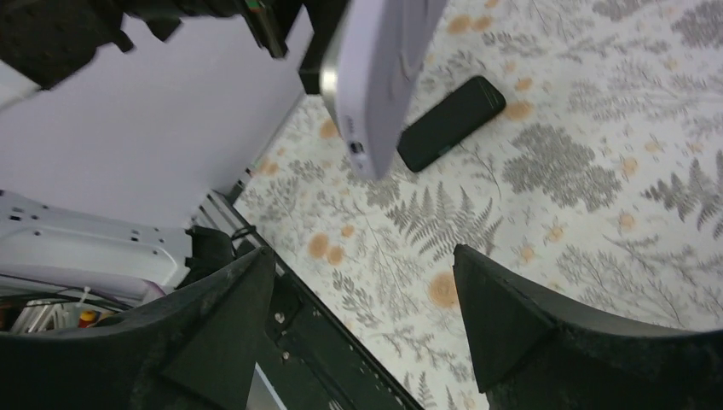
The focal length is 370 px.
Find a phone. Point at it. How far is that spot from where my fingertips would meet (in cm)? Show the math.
Where the fingertips would meet: pixel (363, 254), depth ≈ 14.9 cm
Phone: pixel (475, 102), depth ≈ 47.9 cm
Forward = object depth − fingertip depth = 47.9 − 14.9 = 33.0 cm
Right of the fingertips ≈ 14.4 cm
Down from the fingertips ≈ -15.6 cm
Total distance = √(forward² + right² + down²) = √(33.0² + 14.4² + (-15.6)²) = 39.2 cm
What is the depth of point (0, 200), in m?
0.354
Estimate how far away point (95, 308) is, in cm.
73.6
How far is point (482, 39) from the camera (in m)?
0.529
